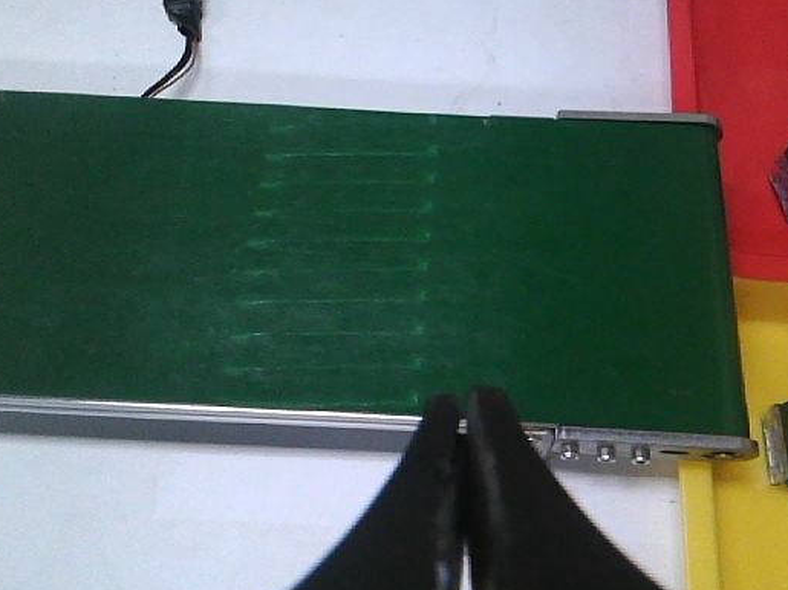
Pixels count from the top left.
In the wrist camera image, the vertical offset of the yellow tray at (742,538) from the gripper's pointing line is 175 millimetres down.
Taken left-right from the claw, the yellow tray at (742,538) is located 123 millimetres to the right.
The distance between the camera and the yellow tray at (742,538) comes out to 346 millimetres.
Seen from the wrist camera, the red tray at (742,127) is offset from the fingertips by 159 millimetres to the right.
